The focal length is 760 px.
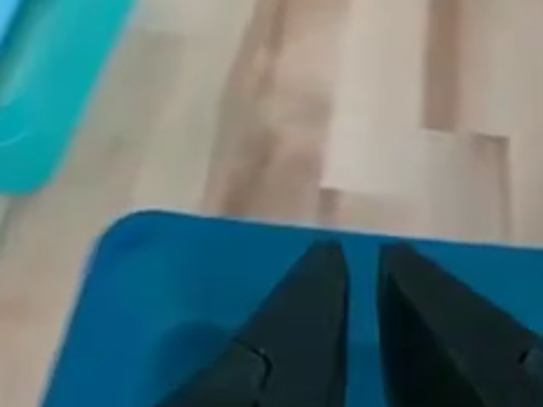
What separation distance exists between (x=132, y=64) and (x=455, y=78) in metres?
0.174

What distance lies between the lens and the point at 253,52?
0.414 m

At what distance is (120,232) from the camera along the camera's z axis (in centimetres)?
27.1

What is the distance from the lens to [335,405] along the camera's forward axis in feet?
0.213

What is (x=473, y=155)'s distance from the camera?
36.7 cm

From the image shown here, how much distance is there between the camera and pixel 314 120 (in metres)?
0.384

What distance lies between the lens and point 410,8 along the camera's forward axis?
43.0 cm

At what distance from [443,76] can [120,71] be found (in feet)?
0.571

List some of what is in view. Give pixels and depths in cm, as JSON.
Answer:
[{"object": "teal tray", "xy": [40, 120], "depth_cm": 34.2}]

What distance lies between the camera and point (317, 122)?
383mm

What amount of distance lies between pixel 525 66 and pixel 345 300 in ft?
1.152

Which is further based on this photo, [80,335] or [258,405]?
[80,335]

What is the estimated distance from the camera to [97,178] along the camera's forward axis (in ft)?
1.207

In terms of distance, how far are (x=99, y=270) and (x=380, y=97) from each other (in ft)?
0.616

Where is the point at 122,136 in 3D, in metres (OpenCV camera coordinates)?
(-0.075, -0.034, 0.383)

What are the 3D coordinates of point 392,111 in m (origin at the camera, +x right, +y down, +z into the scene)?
(0.062, -0.048, 0.385)

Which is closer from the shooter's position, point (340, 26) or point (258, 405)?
point (258, 405)

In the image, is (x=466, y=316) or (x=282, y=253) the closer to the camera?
(x=466, y=316)
